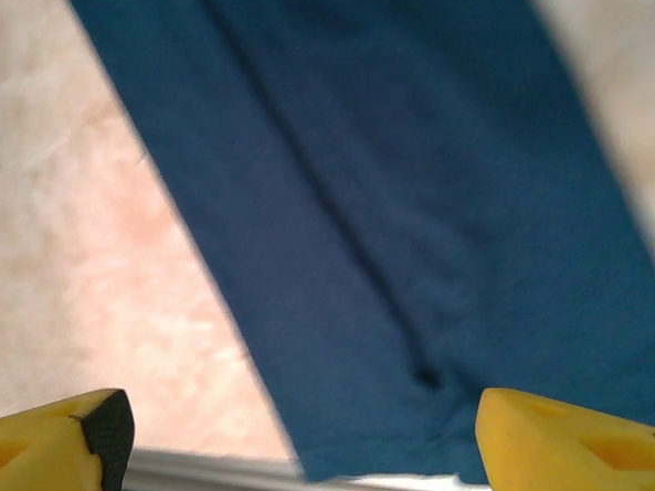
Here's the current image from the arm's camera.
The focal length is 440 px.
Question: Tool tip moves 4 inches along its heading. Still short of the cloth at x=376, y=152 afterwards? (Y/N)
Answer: Y

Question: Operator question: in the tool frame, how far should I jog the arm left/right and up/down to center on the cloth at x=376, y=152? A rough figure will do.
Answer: Right 4 centimetres; up 2 centimetres

